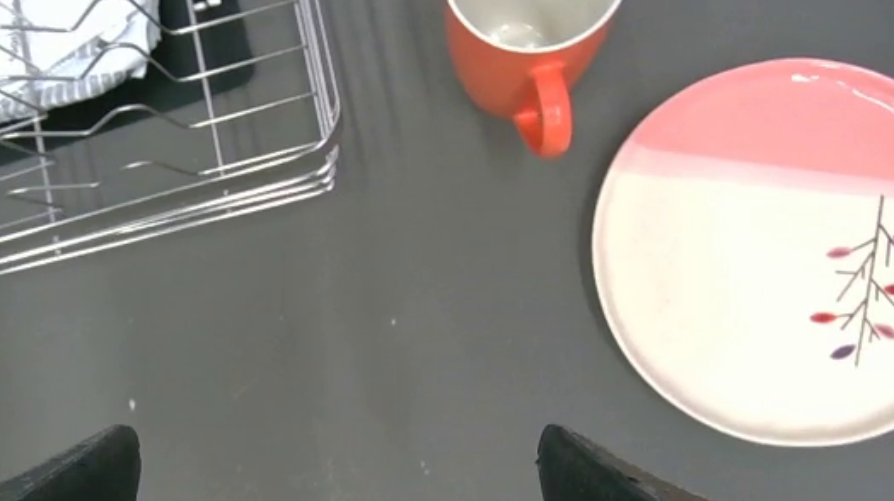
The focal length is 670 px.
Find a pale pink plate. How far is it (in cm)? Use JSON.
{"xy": [765, 247], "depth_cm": 36.2}
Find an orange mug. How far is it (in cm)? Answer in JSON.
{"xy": [529, 11], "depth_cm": 37.2}
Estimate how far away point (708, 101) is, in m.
0.369
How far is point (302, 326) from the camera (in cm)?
39.9
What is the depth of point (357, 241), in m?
0.399
